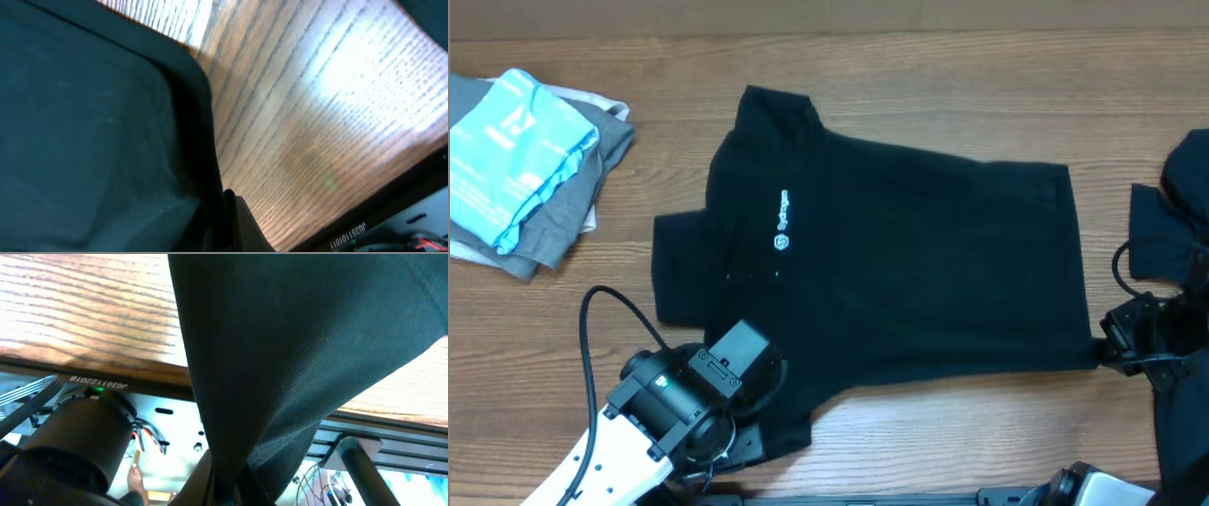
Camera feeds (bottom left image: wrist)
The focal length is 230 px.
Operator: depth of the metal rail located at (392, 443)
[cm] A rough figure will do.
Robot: 24 cm
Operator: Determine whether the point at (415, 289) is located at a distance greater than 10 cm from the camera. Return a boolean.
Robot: true
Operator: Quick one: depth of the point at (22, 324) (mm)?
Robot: 180 mm
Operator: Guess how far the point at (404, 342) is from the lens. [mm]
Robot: 165 mm
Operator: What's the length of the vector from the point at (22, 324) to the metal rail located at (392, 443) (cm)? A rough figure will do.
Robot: 36 cm
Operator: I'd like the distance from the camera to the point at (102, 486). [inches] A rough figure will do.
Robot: 6 in
